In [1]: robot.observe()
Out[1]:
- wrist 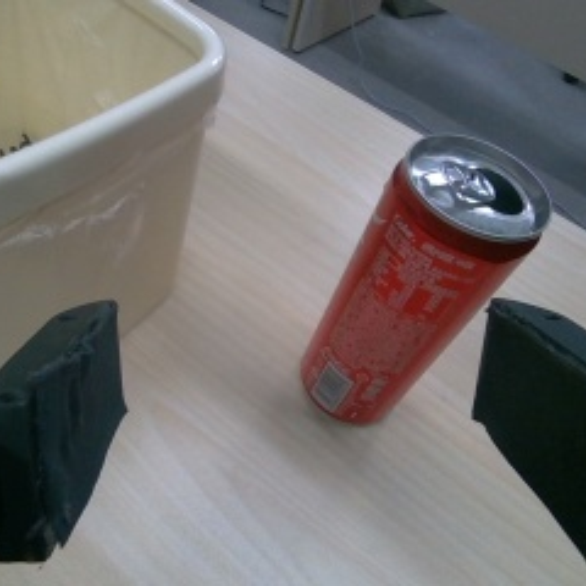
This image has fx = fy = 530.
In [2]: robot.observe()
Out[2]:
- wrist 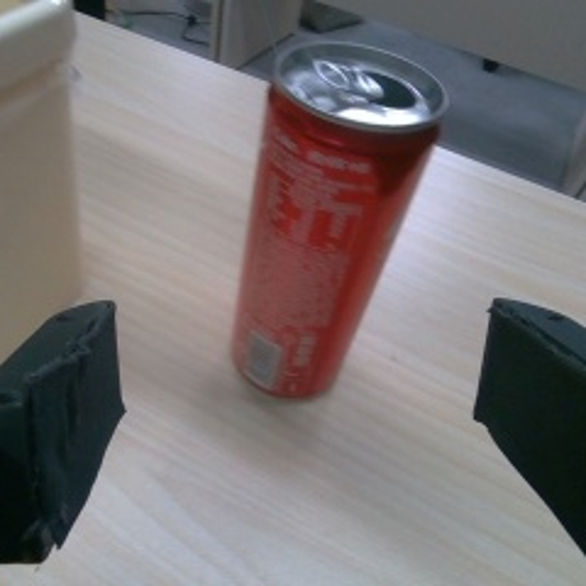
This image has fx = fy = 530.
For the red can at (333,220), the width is 5.1 centimetres.
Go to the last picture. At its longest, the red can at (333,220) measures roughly 14.9 centimetres.
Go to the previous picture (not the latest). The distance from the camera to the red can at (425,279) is 19.0 centimetres.
